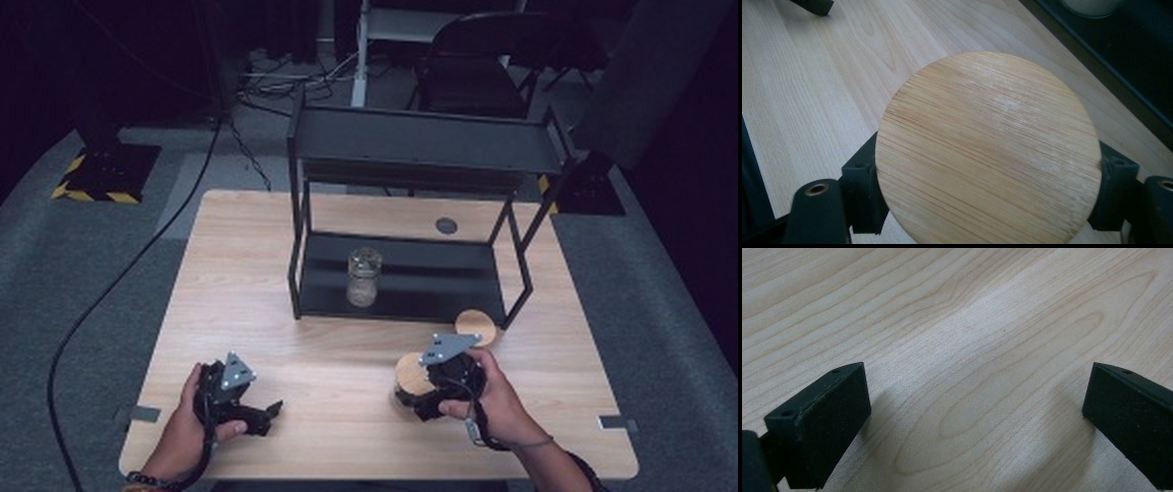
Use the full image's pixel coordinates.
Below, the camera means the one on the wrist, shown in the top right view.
Depth to the surface at (969, 156), please. Answer in cm.
Approximately 6.0 centimetres.
Between the surface at (897, 111) and the round bamboo lid located at (988, 147), how far is it (cm)?
Approximately 2.8 centimetres.
If I'm looking through this camera, how far away is the surface at (834, 92) (cm)?
Approximately 18.8 centimetres.
Where along the depth axis is the surface at (1061, 77), counting from the camera (cm)?
Approximately 19.3 centimetres.
Looking at this photo, what's the depth of the round bamboo lid located at (988, 147) (cm)?
Approximately 6.0 centimetres.
Please determine whether the surface at (1137, 12) is closer to the camera than the surface at (897, 111).
No.
